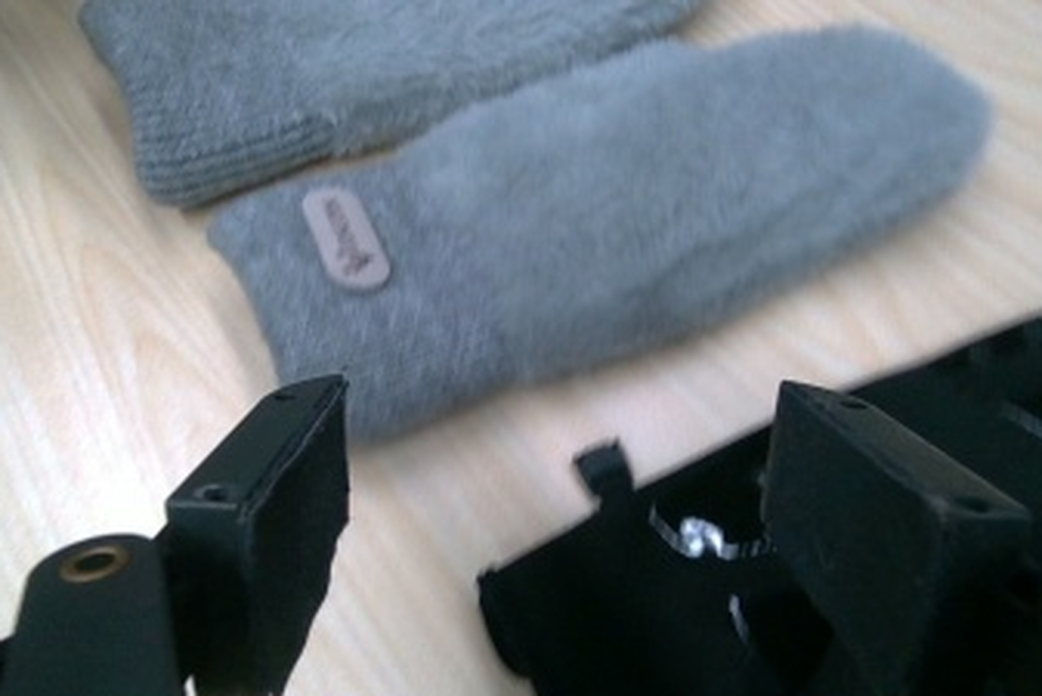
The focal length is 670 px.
What does the grey cloth at (x=626, y=196) measure lengthwise? around 21.3 cm
